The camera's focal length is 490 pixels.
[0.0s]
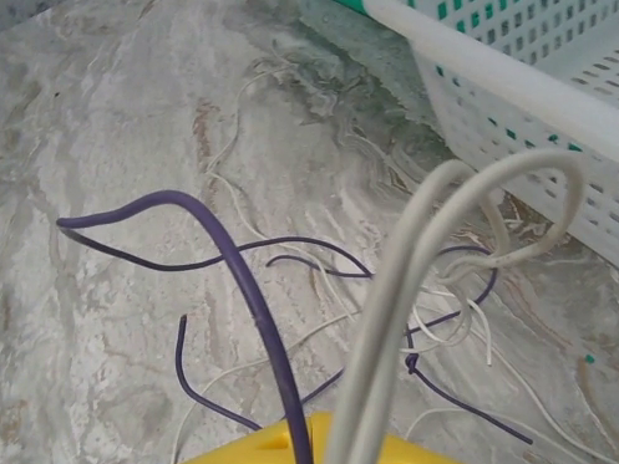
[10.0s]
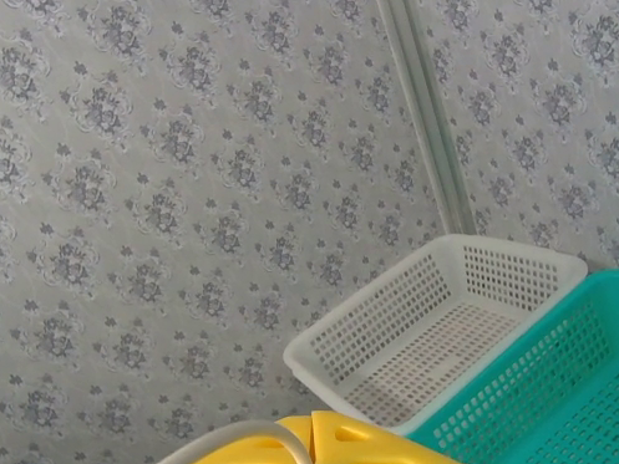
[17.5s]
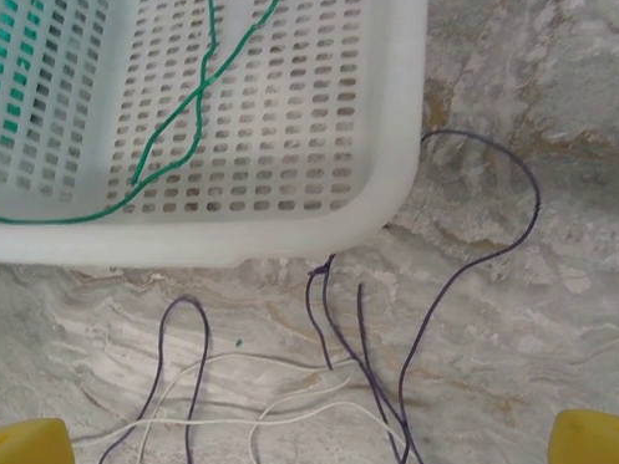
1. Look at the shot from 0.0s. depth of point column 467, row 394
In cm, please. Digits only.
20.5
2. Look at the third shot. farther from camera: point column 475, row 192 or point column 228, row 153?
point column 228, row 153
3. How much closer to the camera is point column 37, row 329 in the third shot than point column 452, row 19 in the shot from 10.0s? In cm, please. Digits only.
31.0
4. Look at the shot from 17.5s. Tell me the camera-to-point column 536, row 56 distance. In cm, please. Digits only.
26.9
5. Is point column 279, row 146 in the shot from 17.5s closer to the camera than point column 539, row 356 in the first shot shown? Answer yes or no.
No
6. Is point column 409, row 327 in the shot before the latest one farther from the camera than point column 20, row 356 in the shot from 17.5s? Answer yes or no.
Yes
